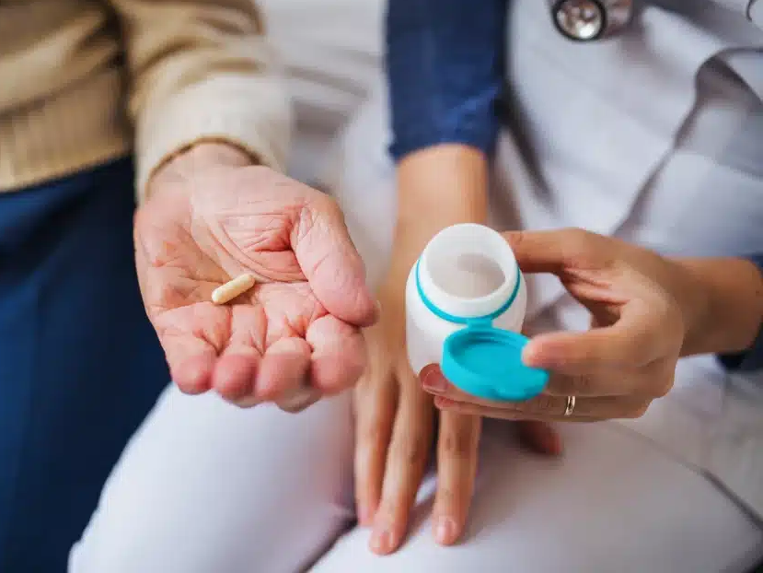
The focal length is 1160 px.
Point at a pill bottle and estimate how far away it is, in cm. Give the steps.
Pixel: (472, 313)
Edge pixels: (445, 228), (498, 401)
Size in the image = sqrt((498 - 445)^2 + (401 - 228)^2) = 181 px
Physical size: about 7.6 cm
Distance = focal length * physical size / size in the image = 1160 * 7.6 / 181 = 48.7 cm
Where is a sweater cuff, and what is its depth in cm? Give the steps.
Pixel: (216, 122)
Edge pixels: (137, 141), (290, 107)
Size in the image = sqrt((290 - 137)^2 + (141 - 107)^2) = 157 px
Physical size: about 8.8 cm
Distance = focal length * physical size / size in the image = 1160 * 8.8 / 157 = 65.0 cm
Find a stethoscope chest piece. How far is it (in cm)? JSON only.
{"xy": [591, 0], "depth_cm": 57.3}
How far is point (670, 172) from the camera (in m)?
0.59
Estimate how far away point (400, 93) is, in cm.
68.5
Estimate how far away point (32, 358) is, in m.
0.65
